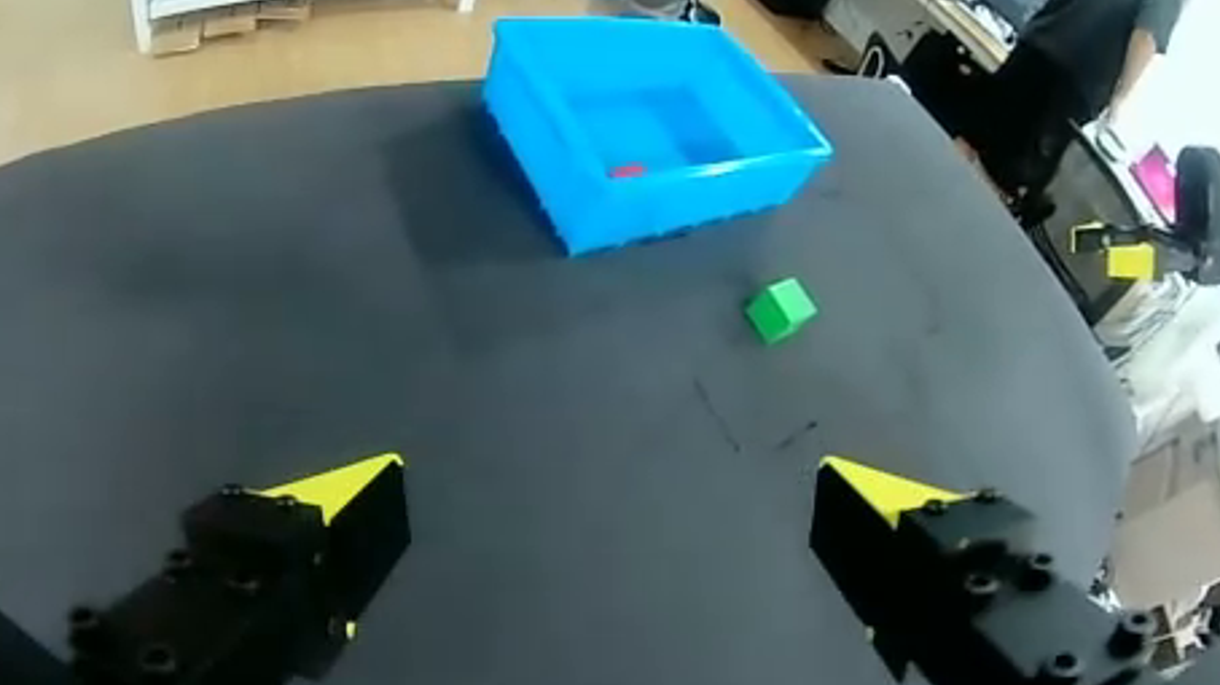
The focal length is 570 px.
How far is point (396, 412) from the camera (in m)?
0.259
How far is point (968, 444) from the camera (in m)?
0.381
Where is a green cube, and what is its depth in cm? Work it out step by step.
Position in the image: (777, 307)
Edge pixels: (752, 327), (808, 290)
Apparent size = sqrt((808 - 752)**2 + (327 - 290)**2) = 67 px
True size ~ 4.6 cm
Distance from the camera = focal length * true size / apparent size = 570 * 4.6 / 67 = 39.1 cm
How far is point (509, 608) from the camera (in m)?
0.216
